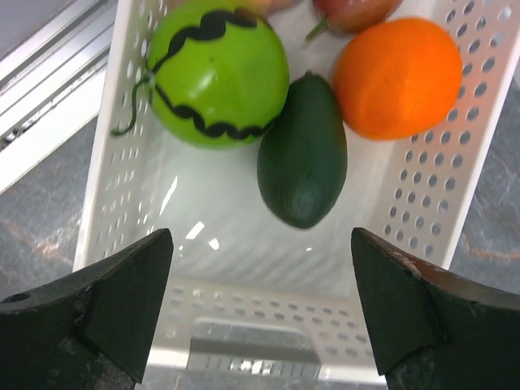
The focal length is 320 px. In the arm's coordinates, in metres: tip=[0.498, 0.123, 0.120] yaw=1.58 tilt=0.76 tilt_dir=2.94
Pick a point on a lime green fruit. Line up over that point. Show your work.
Lime green fruit: at (218, 71)
Spot straight below the gripper: (236, 202)
Offset right in the image ≈ -0.017 m
Offset up in the image ≈ 0.077 m
Image right, in the arm's axes = (cos(yaw), sin(yaw)) = (cos(1.58), sin(1.58)) = (-0.009, 1.000)
Image up, in the arm's axes = (-sin(yaw), cos(yaw)) = (-1.000, -0.009)
Move = offset right * image right + offset up * image up = -0.017 * (-0.009, 1.000) + 0.077 * (-1.000, -0.009) = (-0.077, -0.018) m
Goal = tip + move = (0.498, 0.123) + (-0.077, -0.018) = (0.421, 0.105) m
Length of the move = sqrt((-0.077)^2 + (-0.018)^2) = 0.079 m
Lined up already (within 0.02 m)? 0.079 >= 0.02, so no
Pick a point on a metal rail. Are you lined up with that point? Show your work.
Metal rail: at (41, 81)
Spot straight below the gripper: (236, 202)
Offset right in the image ≈ -0.132 m
Offset up in the image ≈ 0.087 m
Image right, in the arm's axes = (cos(yaw), sin(yaw)) = (cos(1.58), sin(1.58)) = (-0.009, 1.000)
Image up, in the arm's axes = (-sin(yaw), cos(yaw)) = (-1.000, -0.009)
Move = offset right * image right + offset up * image up = -0.132 * (-0.009, 1.000) + 0.087 * (-1.000, -0.009) = (-0.086, -0.133) m
Goal = tip + move = (0.498, 0.123) + (-0.086, -0.133) = (0.412, -0.010) m
Length of the move = sqrt((-0.086)^2 + (-0.133)^2) = 0.158 m
Lined up (within 0.02 m)? 0.158 >= 0.02, so no
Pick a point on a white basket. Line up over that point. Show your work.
White basket: at (268, 313)
Spot straight below the gripper: (236, 202)
Offset right in the image ≈ 0.018 m
Offset up in the image ≈ -0.078 m
Image right, in the arm's axes = (cos(yaw), sin(yaw)) = (cos(1.58), sin(1.58)) = (-0.009, 1.000)
Image up, in the arm's axes = (-sin(yaw), cos(yaw)) = (-1.000, -0.009)
Move = offset right * image right + offset up * image up = 0.018 * (-0.009, 1.000) + (-0.078) * (-1.000, -0.009) = (0.078, 0.019) m
Goal = tip + move = (0.498, 0.123) + (0.078, 0.019) = (0.576, 0.142) m
Length of the move = sqrt(0.078^2 + 0.019^2) = 0.080 m
Lined up already (within 0.02 m)? 0.080 >= 0.02, so no
